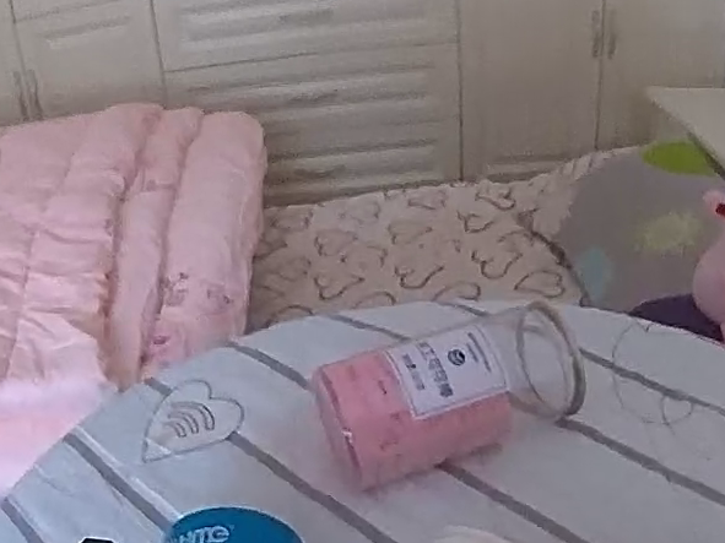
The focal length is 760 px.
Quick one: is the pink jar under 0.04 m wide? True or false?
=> False
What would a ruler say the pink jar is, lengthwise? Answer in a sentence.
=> It's 0.138 m long.
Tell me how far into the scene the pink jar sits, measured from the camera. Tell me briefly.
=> 0.362 m or so.
